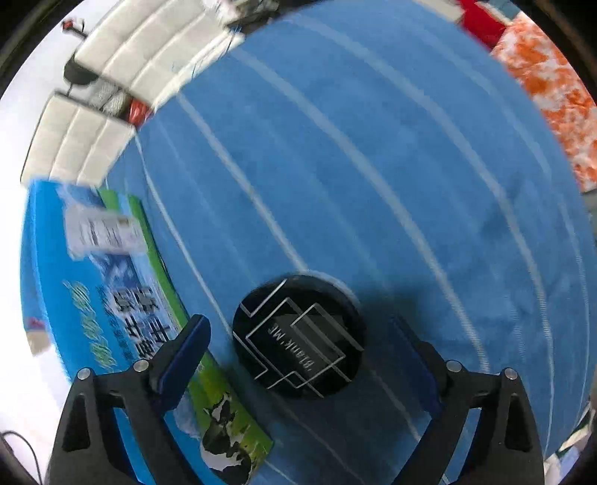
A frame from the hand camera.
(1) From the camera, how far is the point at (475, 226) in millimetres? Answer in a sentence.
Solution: The point at (475, 226) sits about 104 millimeters away.
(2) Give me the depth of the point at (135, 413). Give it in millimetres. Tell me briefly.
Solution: 42 millimeters.
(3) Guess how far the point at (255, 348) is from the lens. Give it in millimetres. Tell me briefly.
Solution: Close to 127 millimeters.
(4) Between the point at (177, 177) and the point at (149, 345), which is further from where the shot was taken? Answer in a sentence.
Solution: That would be the point at (177, 177).
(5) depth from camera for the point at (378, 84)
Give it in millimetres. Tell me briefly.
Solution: Approximately 115 millimeters.
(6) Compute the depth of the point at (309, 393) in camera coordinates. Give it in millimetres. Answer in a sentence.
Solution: It's about 122 millimeters away.
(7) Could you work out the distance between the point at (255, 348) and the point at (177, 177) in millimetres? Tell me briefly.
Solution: About 134 millimeters apart.
